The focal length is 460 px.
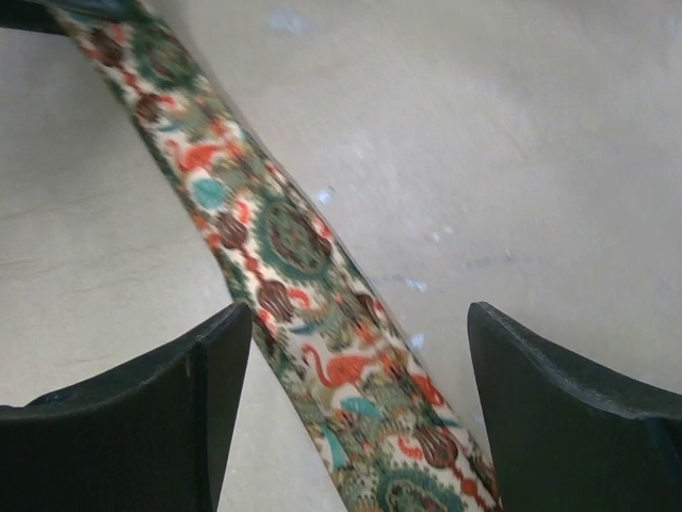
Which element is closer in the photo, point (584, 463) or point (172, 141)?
point (584, 463)

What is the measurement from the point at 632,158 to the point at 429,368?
109 mm

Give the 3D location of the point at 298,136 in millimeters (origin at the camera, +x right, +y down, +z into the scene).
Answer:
(-18, -52, 205)

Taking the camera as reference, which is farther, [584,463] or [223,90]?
[223,90]

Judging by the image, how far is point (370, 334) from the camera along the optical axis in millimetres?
172

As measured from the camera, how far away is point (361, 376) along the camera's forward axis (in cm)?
16.9

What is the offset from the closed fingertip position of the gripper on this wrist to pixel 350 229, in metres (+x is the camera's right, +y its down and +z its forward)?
(-0.002, -0.028, 0.042)

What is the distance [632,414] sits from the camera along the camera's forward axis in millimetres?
58

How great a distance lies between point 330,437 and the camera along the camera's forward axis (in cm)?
17.5

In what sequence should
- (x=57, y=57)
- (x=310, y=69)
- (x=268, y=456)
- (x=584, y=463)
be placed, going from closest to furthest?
(x=584, y=463)
(x=268, y=456)
(x=310, y=69)
(x=57, y=57)

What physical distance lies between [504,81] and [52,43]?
0.761 ft

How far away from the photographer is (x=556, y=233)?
0.558ft

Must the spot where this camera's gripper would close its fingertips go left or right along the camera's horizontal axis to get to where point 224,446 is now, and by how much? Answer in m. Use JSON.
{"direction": "left", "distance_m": 0.037}

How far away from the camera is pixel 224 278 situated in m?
0.197

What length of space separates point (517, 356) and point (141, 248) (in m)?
0.176

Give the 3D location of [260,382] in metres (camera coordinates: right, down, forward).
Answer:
(-0.033, 0.052, 0.191)

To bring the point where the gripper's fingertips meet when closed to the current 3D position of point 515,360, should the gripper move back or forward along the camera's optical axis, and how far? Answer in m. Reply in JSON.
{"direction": "back", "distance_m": 0.048}

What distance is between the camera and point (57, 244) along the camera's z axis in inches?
9.01

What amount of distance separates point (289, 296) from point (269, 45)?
0.119 meters

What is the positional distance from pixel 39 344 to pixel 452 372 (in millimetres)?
190

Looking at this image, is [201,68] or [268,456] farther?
[201,68]

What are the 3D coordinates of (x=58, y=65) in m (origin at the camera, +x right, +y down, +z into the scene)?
(-0.147, -0.099, 0.248)

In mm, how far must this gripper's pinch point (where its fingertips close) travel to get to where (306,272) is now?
40

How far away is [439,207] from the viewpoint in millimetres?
183

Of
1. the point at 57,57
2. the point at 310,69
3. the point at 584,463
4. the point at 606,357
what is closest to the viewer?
the point at 584,463

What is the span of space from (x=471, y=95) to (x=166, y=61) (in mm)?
138

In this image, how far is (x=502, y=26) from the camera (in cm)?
18.9
